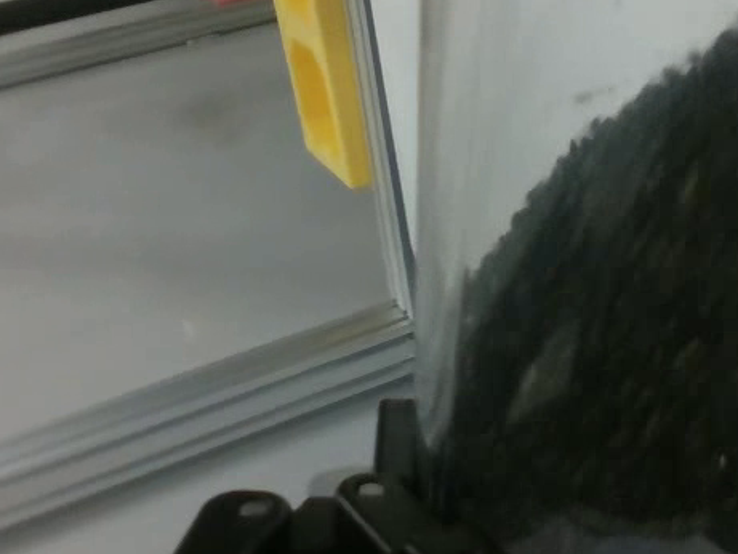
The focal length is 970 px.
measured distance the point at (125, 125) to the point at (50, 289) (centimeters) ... 63
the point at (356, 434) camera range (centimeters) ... 94
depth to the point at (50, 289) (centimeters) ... 135
